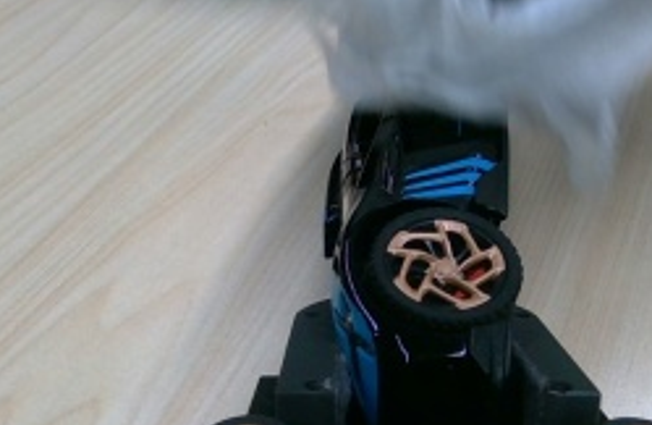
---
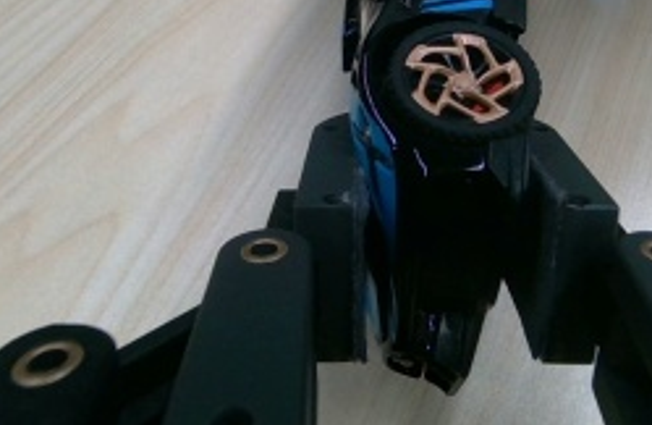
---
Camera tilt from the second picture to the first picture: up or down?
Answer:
up
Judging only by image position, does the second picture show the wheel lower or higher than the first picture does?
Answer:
higher
